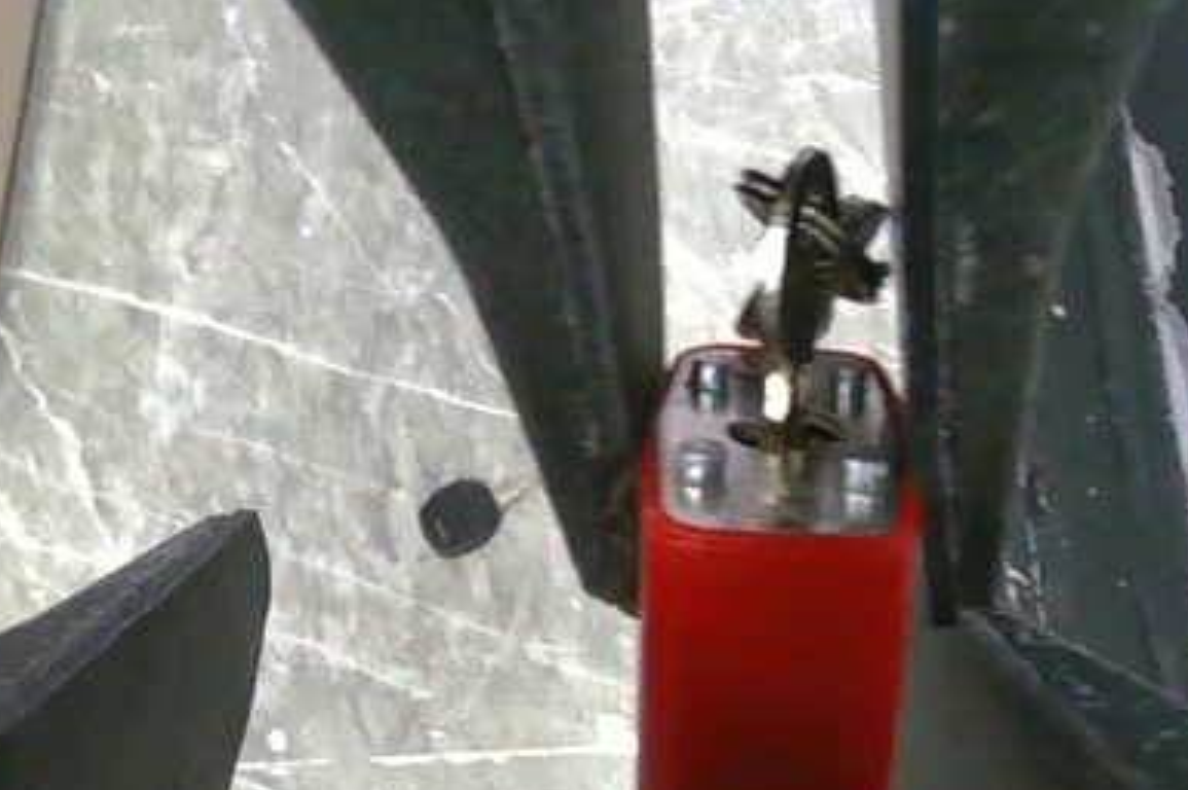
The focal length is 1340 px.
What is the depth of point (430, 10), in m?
0.065
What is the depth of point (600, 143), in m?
0.076
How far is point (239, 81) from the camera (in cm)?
57.8
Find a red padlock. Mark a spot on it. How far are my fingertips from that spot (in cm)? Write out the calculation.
Where the fingertips would meet: at (559, 554), depth ≈ 14.9 cm
Red padlock: at (776, 597), depth ≈ 8.4 cm
Ahead = object depth - fingertip depth = 8.4 - 14.9 = -6.5 cm
Right of the fingertips ≈ 1.6 cm
Down from the fingertips ≈ -0.5 cm
Total distance = √(ahead² + right² + down²) = √((-6.5)² + 1.6² + (-0.5)²) = 6.7 cm
